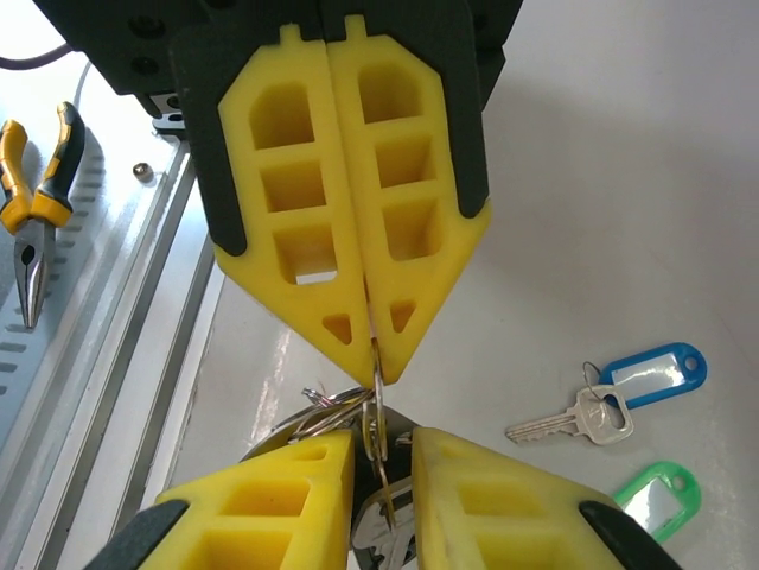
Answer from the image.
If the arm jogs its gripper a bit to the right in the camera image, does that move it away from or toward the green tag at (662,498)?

toward

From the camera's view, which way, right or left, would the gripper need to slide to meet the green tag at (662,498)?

right

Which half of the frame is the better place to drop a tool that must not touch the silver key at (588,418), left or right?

left

